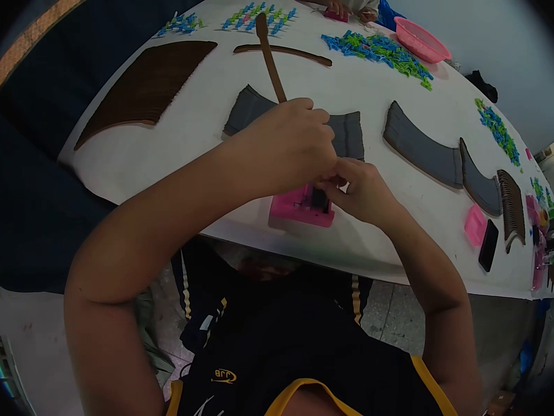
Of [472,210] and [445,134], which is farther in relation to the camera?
[445,134]

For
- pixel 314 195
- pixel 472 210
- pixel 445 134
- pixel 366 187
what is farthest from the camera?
pixel 445 134

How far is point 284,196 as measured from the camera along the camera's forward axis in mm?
366

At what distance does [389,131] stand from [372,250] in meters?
0.306

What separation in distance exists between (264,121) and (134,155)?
384 mm

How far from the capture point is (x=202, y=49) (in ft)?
1.606

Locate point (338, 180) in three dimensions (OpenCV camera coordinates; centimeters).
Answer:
(10.2, -4.6, 33.9)

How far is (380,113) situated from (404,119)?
0.079 m

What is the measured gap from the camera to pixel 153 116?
40.7 centimetres

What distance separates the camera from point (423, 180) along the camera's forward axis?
438 mm

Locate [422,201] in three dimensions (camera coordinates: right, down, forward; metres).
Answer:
(0.354, -0.016, 0.426)

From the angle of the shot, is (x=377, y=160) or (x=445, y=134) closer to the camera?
(x=377, y=160)

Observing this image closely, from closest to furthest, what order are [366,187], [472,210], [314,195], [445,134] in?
1. [366,187]
2. [314,195]
3. [472,210]
4. [445,134]

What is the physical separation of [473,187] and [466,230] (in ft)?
0.529

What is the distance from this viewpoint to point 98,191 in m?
0.383

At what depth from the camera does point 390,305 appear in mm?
1025

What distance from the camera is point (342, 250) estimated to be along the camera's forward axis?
391 millimetres

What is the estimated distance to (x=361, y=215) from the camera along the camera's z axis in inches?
11.70

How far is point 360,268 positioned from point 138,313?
3.731ft

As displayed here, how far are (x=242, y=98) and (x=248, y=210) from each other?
0.268m

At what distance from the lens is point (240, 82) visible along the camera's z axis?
458 millimetres

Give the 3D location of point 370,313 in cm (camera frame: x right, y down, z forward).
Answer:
(53.0, 59.8, 101.8)
